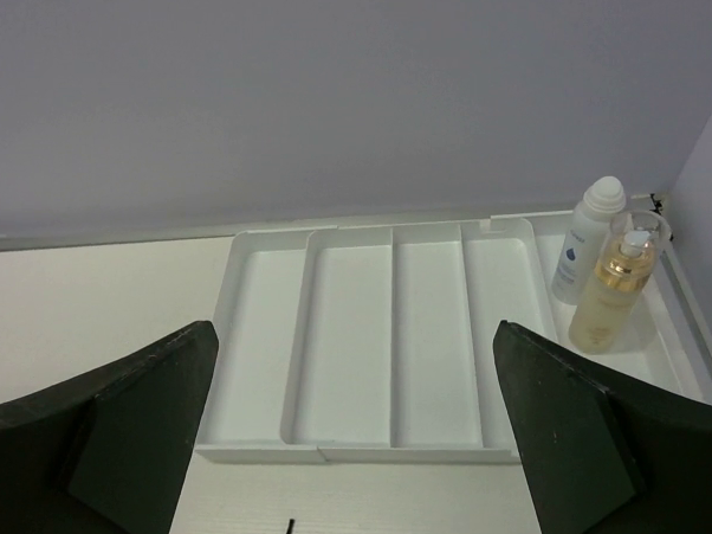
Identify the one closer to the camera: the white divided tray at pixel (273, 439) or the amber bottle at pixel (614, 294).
the amber bottle
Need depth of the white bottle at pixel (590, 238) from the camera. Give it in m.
approx. 0.420 meters
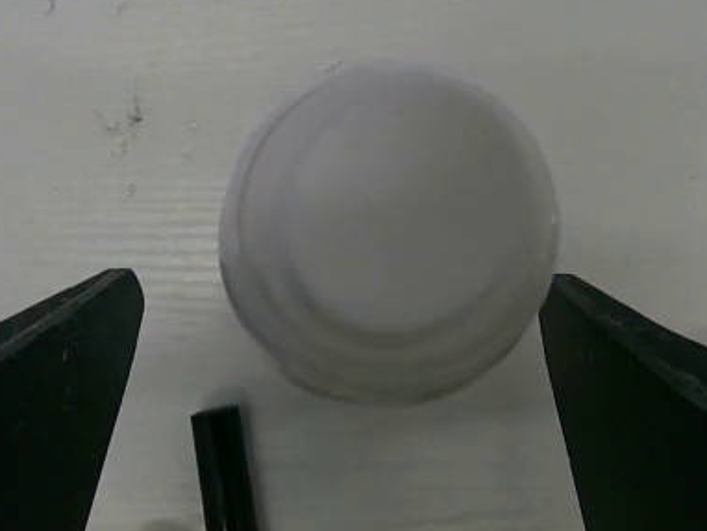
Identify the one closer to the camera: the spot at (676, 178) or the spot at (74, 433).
the spot at (74, 433)
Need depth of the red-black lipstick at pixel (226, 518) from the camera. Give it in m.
approx. 0.194 meters
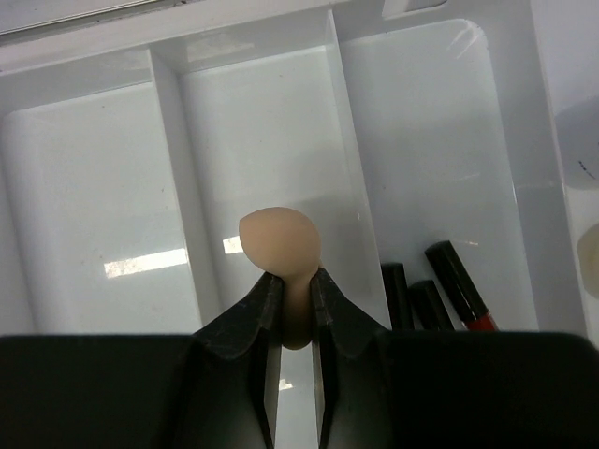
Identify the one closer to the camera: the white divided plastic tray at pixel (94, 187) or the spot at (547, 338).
the spot at (547, 338)
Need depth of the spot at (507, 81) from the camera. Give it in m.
approx. 0.176 meters
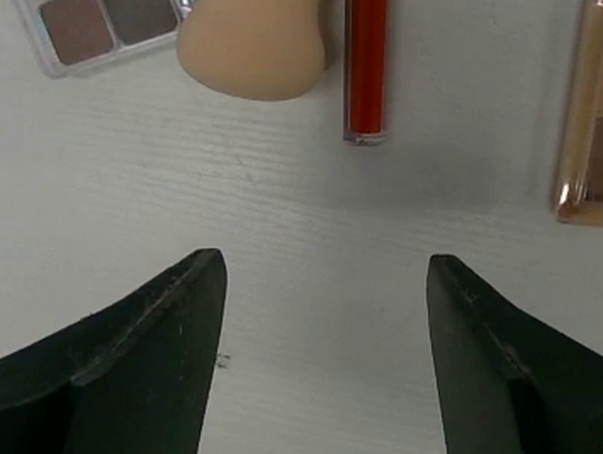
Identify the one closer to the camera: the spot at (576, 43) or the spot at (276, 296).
the spot at (576, 43)
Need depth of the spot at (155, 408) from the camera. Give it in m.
approx. 0.101 meters
